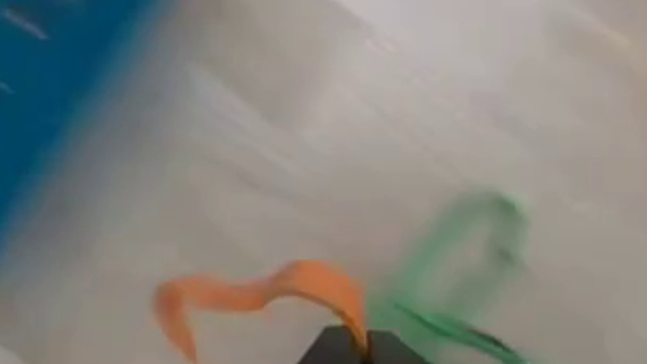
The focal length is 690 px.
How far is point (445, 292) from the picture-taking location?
25.1cm

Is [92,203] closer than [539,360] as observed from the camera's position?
No

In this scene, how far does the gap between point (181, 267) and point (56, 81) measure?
8.7 centimetres

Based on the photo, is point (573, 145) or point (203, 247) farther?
point (203, 247)

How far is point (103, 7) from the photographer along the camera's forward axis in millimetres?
263

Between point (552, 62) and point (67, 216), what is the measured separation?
0.191 meters

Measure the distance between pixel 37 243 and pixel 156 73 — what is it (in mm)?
85

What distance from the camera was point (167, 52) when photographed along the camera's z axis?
263 millimetres

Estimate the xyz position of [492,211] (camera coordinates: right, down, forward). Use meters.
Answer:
(0.060, 0.011, 0.248)

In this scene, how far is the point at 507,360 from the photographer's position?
24.9 centimetres

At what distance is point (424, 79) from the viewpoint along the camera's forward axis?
25.0 cm

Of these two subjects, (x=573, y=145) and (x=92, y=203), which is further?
(x=92, y=203)

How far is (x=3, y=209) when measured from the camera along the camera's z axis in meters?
0.273

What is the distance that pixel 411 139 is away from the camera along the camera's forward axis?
0.252 metres

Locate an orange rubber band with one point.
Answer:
[235, 296]

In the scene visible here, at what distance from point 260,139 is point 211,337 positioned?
0.260 ft

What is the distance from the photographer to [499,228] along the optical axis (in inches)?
9.77

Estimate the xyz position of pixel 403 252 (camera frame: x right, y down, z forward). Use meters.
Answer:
(0.029, 0.026, 0.253)
